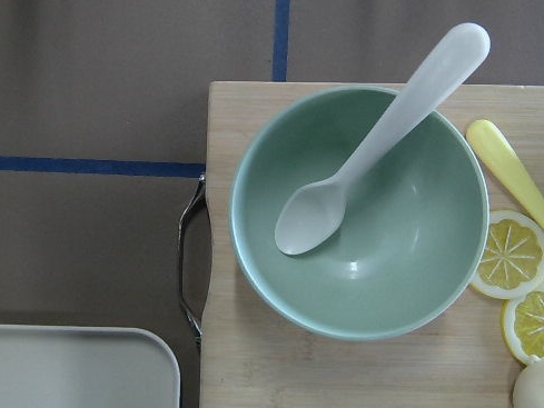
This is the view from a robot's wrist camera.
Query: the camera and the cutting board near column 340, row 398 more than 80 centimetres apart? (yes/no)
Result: no
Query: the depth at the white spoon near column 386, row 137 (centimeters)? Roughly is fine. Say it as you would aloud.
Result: twenty-eight centimetres
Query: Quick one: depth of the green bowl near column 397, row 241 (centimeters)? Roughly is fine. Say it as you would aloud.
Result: thirty-two centimetres
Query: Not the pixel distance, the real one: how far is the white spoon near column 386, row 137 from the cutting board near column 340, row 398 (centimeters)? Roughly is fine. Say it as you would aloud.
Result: seventeen centimetres
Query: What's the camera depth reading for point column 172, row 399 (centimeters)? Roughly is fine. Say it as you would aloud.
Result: thirty-five centimetres
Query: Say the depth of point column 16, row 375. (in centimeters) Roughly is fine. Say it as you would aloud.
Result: thirty-five centimetres
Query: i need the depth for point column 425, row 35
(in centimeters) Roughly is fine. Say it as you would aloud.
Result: thirty-seven centimetres
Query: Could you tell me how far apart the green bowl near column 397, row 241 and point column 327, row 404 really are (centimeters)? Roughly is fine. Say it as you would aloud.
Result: twelve centimetres
